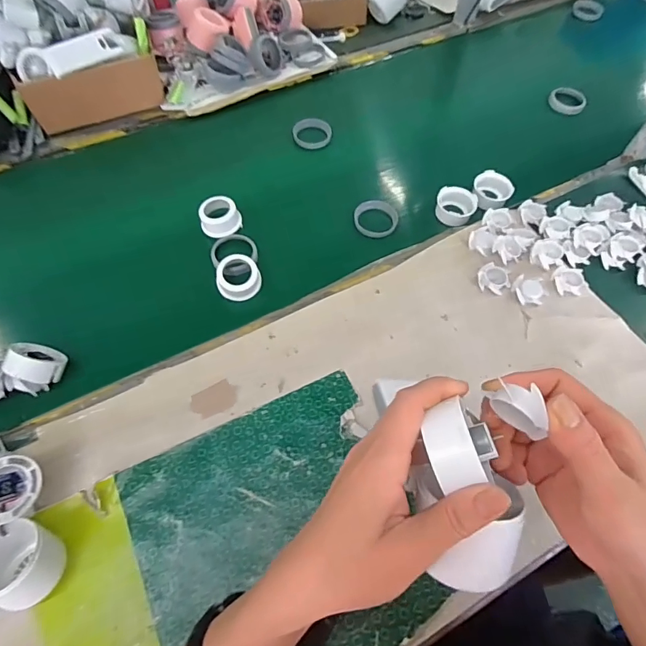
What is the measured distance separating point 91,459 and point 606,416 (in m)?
0.442

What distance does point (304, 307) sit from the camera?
0.524 metres

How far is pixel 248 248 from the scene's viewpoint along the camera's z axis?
56.9 centimetres

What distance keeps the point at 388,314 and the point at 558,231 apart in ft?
0.847

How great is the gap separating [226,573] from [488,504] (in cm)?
28.0

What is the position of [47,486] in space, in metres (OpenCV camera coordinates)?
(-0.261, 0.154, 0.419)

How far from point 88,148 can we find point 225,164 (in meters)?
0.204

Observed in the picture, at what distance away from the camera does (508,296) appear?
53.8 cm

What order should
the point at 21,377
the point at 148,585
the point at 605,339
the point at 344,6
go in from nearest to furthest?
the point at 148,585, the point at 21,377, the point at 605,339, the point at 344,6

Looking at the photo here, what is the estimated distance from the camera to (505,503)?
21.2 centimetres

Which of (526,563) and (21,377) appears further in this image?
(21,377)

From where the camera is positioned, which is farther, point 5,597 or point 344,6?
point 344,6

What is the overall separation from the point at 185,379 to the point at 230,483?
0.119 meters

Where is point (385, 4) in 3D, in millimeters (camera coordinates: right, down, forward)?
(115, -592, 803)

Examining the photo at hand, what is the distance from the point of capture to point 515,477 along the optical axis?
25.9 cm

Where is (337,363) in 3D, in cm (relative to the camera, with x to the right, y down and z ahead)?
(1.6, 4.4, 49.1)

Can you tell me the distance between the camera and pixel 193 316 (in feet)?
2.120

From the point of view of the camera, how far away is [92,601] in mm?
376

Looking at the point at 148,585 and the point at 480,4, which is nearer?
the point at 148,585

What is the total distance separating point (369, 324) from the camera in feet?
1.682

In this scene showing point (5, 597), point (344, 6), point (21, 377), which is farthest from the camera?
point (344, 6)

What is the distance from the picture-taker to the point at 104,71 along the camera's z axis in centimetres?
63.7

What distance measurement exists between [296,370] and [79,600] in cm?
27.6
